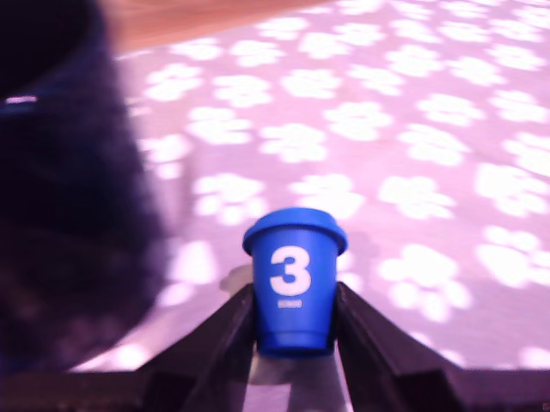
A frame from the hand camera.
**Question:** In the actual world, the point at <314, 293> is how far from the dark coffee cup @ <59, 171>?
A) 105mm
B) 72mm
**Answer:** B)

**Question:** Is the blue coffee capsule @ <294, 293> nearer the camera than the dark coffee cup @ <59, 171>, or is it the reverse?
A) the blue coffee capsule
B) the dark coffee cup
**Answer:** B)

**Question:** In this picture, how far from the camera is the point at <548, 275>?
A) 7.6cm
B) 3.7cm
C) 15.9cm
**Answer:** C)

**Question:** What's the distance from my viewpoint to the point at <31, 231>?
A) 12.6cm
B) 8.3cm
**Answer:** B)

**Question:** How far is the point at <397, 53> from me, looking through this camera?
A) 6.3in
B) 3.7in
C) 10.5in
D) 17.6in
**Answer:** C)

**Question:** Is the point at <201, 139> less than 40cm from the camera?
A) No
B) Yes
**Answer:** B)

